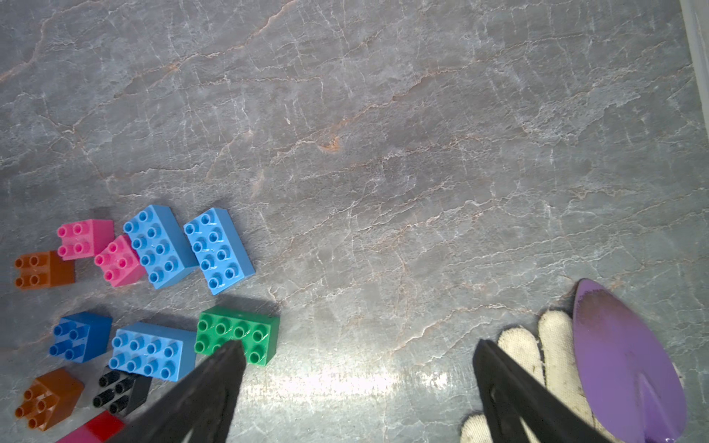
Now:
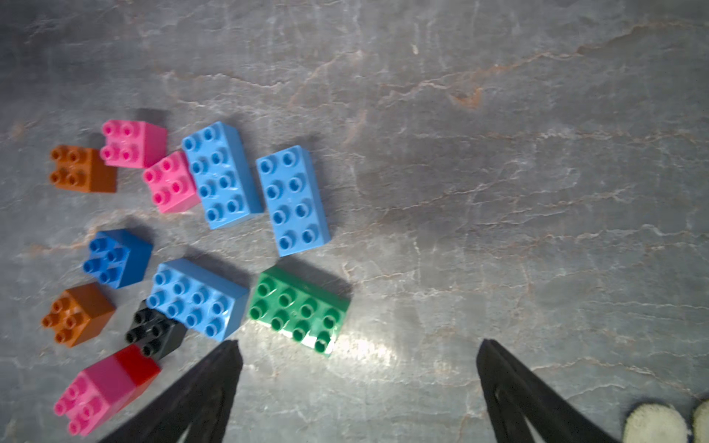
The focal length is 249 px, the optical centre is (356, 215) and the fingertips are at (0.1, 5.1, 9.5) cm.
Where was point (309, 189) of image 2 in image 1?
[225, 237]
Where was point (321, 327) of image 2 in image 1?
[253, 342]
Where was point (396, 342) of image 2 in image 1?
[321, 339]
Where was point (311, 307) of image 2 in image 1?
[243, 328]
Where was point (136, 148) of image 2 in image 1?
[87, 241]
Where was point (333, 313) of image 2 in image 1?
[261, 328]
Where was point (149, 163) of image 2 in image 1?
[99, 250]
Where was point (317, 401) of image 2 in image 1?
[269, 411]
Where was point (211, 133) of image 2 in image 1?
[145, 215]
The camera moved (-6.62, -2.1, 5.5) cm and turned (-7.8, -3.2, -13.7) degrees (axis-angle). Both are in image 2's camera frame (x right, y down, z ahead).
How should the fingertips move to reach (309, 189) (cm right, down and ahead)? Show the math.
In image 1: (225, 237)
Lens distortion: small
With the camera's turn undone = (225, 237) rotated by (7.8, 3.2, 13.7) degrees = (244, 174)
Shift in x = 244 − 309 = -65 px
Pixels from centre = 244 − 356 = -112 px
Depth = (focal length × move right − pixels from centre × move ahead) / shift = (249 × (-6.62) − (-112) × 5.5) / (-65) = (-1648.38 − (-616)) / (-65) = -1032.38 / (-65) = 15.9 cm
Right of the camera ≈ -3.0 cm
Down from the camera ≈ -1.5 cm
Offset = (right, down, depth) − fingertips = (-3.0, -1.5, 15.9) − (0.1, 5.1, 9.5) = (-3.1, -6.6, 6.4) cm
Between the fingers? no
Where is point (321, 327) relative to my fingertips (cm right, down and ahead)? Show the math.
In image 1: (253, 342)
Lens distortion: small
With the camera's turn undone = (253, 342) rotated by (7.8, 3.2, 13.7) degrees = (252, 276)
Shift in x = 252 − 321 = -69 px
Pixels from centre = 252 − 356 = -104 px
Depth = (focal length × move right − pixels from centre × move ahead) / shift = (249 × (-6.62) − (-104) × 5.5) / (-69) = (-1648.38 − (-572)) / (-69) = -1076.38 / (-69) = 15.6 cm
Right of the camera ≈ -2.2 cm
Down from the camera ≈ 6.6 cm
Offset = (right, down, depth) − fingertips = (-2.2, 6.6, 15.6) − (0.1, 5.1, 9.5) = (-2.3, 1.5, 6.1) cm
Between the fingers? no
